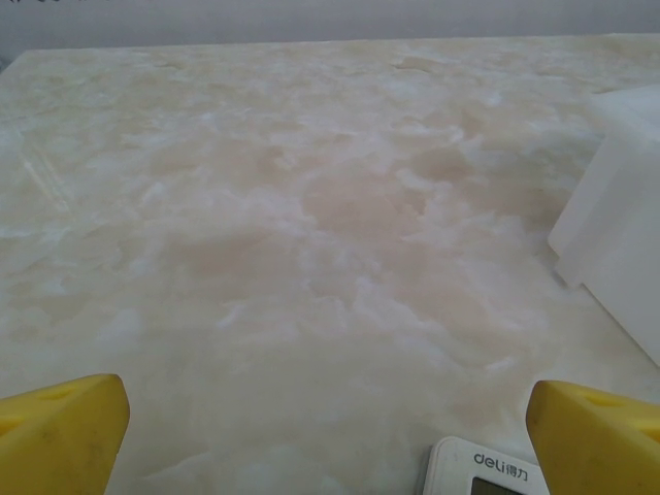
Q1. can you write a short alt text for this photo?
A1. two yellow gripper fingers over a marbled surface, with a white object at the right and part of a deli-branded device at the bottom.

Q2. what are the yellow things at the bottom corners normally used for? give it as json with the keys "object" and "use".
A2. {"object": "gripper fingers", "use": "grasping and holding objects"}

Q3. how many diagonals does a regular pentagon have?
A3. a regular pentagon has five diagonals.

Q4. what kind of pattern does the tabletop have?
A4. it has a cloudy, marble-like pattern in cream, beige and white.

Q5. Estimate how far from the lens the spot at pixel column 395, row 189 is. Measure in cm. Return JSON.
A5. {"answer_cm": 24.2}

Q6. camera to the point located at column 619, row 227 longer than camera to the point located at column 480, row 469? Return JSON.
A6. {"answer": true}

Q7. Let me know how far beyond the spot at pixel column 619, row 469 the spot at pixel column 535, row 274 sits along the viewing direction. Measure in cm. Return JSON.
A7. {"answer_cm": 13.1}

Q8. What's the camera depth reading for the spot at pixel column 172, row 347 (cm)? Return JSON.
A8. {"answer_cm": 17.4}

